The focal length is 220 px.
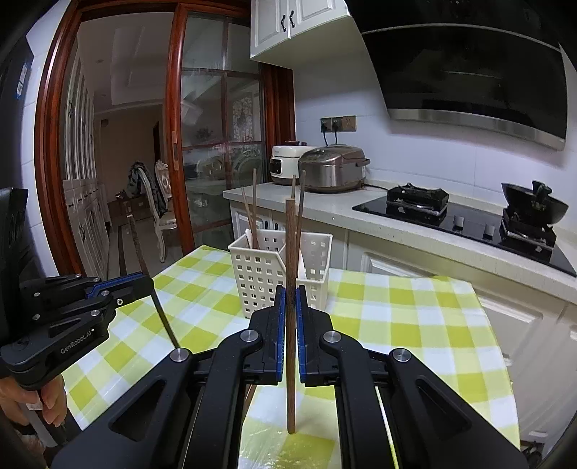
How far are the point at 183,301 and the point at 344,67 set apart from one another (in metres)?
1.392

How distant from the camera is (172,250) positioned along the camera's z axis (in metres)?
2.423

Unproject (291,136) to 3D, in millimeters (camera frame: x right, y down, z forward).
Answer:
(11, -712, 1449)

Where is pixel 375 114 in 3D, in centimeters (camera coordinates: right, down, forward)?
(45.6, -66.8, 100.0)

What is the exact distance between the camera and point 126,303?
13.3 cm

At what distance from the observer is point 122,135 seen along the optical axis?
11.657 feet

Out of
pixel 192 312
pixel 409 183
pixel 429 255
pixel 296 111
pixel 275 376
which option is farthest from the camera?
pixel 296 111

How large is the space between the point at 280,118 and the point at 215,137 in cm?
50.3

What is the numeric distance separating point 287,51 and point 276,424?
150.4 cm

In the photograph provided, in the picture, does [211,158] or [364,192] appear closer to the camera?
[364,192]

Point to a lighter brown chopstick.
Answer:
(290,253)

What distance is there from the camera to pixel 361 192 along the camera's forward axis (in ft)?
3.245

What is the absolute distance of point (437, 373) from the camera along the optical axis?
23.3cm

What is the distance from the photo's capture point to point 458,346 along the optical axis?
26.7 centimetres

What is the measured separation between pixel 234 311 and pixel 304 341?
36.4 cm

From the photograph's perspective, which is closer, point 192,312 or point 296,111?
point 192,312

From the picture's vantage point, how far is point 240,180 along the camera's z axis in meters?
1.448

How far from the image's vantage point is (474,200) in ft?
2.435
